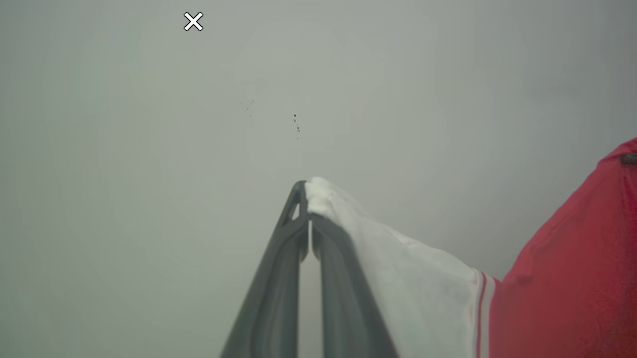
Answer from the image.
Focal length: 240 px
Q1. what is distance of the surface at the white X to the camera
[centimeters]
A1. about 41 cm

